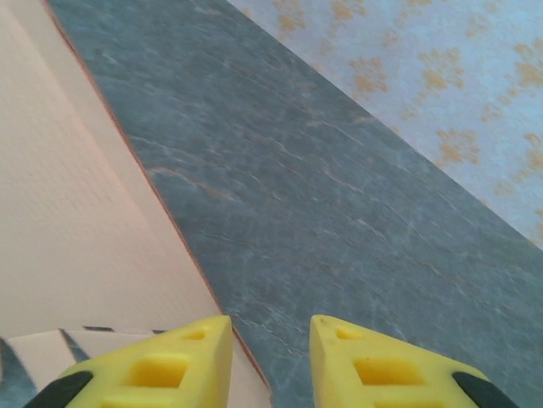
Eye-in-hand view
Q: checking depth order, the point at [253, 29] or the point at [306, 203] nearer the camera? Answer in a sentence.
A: Of the point at [253, 29] and the point at [306, 203], nearest the camera position is the point at [306, 203].
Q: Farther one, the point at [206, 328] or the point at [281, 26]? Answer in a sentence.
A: Comparing the point at [281, 26] and the point at [206, 328], the more distant object is the point at [281, 26].
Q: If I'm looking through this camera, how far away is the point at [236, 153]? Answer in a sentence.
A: In camera coordinates, the point at [236, 153] has a depth of 40.4 cm.
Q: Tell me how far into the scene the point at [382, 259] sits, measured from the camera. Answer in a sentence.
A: From the lens, the point at [382, 259] is about 38.1 cm away.
